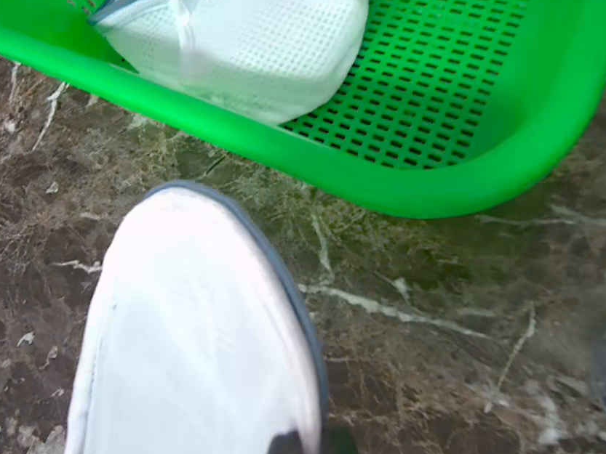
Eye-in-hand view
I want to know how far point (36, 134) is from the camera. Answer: roughly 39 centimeters
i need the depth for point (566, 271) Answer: roughly 25 centimeters
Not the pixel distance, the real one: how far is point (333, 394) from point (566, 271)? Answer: roughly 13 centimeters
